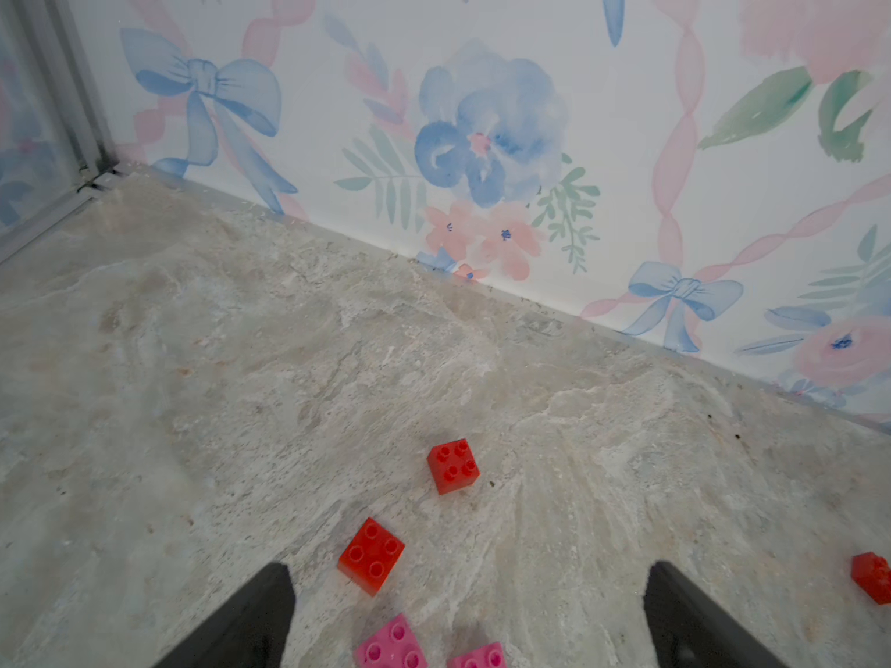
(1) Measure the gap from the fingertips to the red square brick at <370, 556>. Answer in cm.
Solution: 19 cm
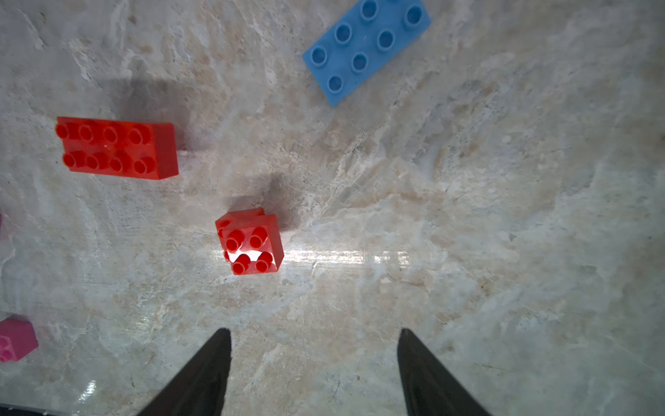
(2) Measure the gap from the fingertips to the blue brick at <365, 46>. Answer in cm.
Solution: 14 cm
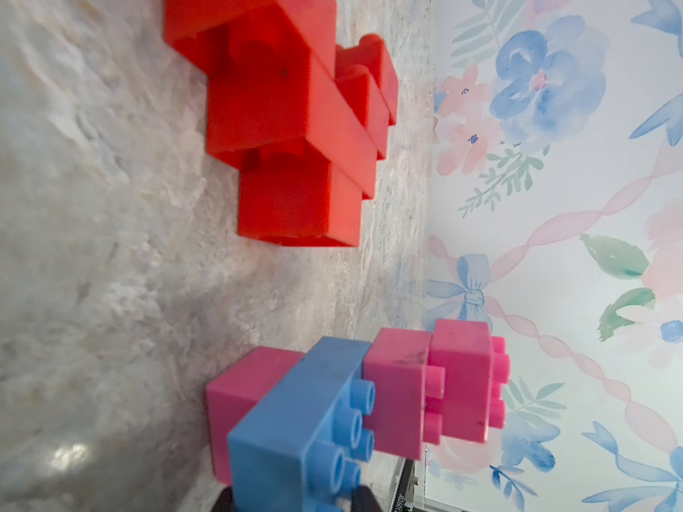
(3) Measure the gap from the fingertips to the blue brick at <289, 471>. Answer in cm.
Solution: 3 cm
